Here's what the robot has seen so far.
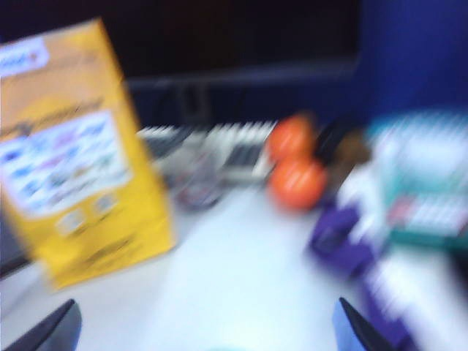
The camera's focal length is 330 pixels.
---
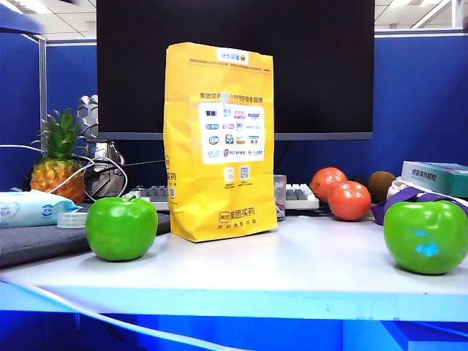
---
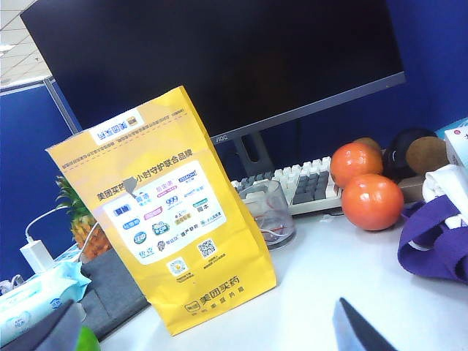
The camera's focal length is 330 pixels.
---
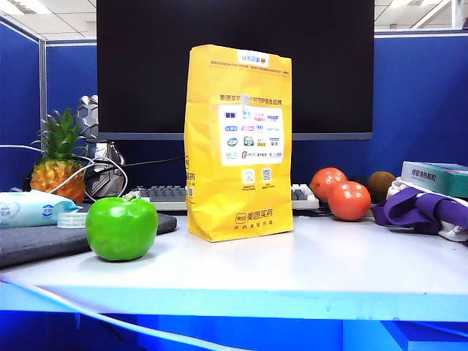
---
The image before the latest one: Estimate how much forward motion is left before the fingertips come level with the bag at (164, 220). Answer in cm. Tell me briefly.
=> Estimated 23.5 cm.
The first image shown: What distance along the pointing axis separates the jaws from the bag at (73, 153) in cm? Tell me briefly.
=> 24.0 cm more.
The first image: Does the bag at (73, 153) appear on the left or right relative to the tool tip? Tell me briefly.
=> Looks like left.
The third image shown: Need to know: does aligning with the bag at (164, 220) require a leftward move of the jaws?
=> yes
